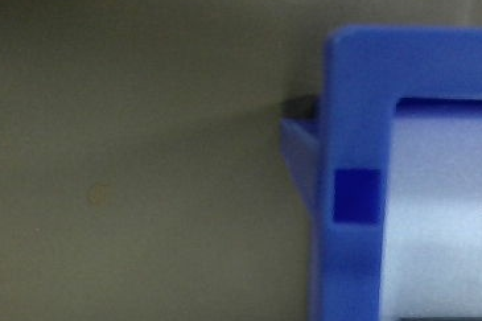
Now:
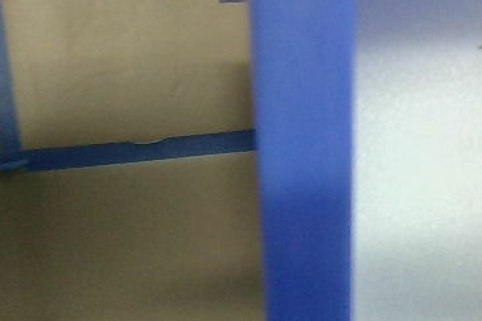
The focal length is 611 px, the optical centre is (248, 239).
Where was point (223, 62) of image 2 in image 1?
out of view
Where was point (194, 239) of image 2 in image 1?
out of view
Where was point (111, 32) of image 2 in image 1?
out of view
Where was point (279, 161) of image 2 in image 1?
moved
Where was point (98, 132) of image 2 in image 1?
out of view
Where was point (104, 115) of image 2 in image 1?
out of view
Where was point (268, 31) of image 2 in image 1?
moved
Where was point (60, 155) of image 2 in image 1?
out of view
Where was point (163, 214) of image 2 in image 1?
out of view
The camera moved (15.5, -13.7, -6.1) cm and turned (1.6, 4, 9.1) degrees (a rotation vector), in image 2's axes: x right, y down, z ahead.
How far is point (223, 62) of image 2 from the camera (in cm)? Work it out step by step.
Match in image 1: out of view, so can't triangulate
Depth by eye ≈ 28.4 cm
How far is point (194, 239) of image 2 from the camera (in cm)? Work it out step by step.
Match in image 1: out of view, so can't triangulate
Depth by eye ≈ 29.9 cm
